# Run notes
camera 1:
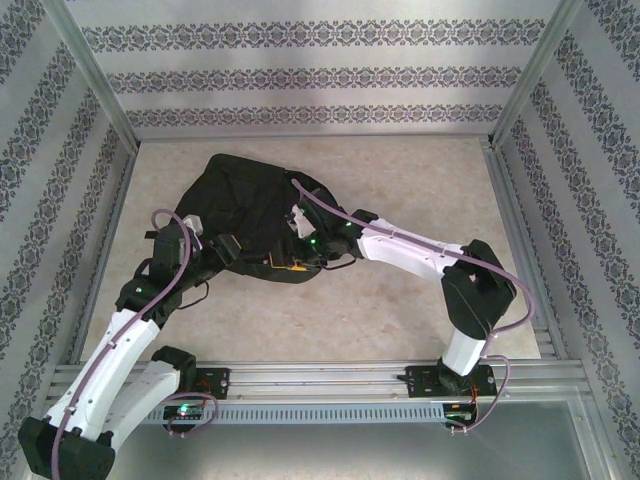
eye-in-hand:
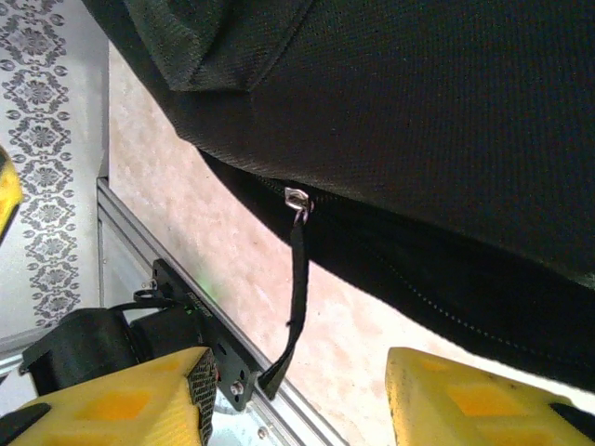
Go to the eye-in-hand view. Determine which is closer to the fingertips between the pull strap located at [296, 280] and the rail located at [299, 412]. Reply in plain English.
The nearer one: the pull strap.
